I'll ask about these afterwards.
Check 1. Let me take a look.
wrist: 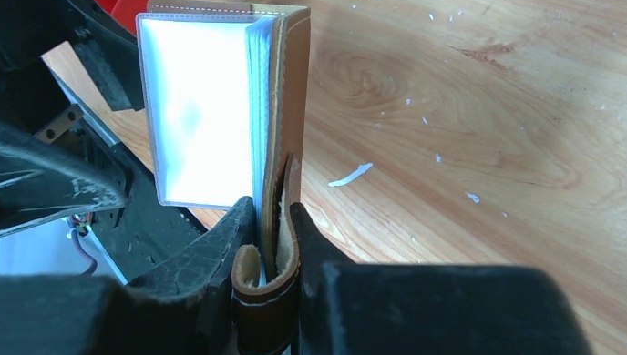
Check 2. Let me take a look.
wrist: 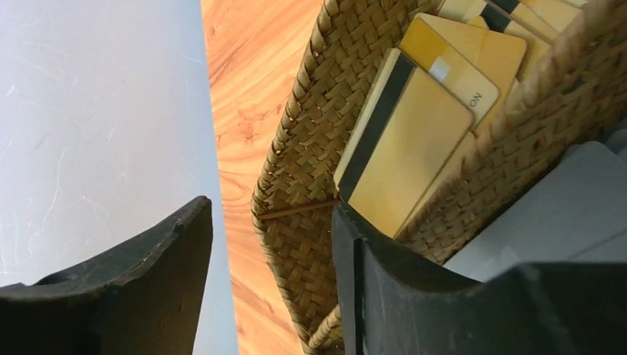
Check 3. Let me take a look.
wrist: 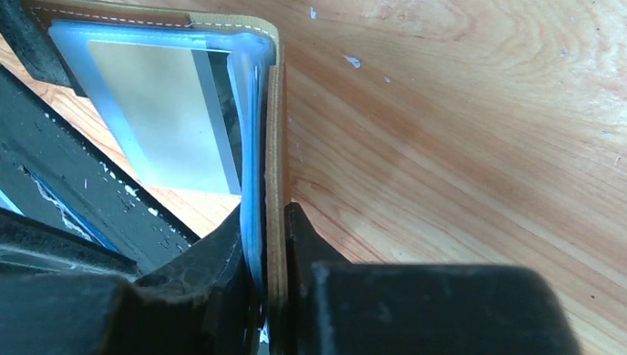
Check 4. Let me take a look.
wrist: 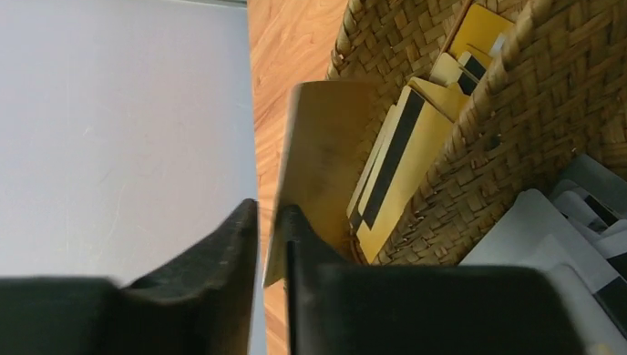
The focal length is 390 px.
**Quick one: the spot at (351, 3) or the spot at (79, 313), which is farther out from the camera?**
The spot at (351, 3)

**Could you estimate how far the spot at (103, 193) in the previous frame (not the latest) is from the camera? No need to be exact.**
About 27 centimetres

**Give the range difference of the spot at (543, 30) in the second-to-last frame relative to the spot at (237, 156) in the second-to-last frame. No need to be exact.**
About -3 centimetres

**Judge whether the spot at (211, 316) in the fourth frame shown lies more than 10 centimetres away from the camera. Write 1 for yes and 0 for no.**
0

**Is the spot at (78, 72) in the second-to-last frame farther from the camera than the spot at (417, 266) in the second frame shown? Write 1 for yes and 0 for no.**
1

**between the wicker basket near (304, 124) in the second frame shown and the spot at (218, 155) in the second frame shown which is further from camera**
The spot at (218, 155) in the second frame shown

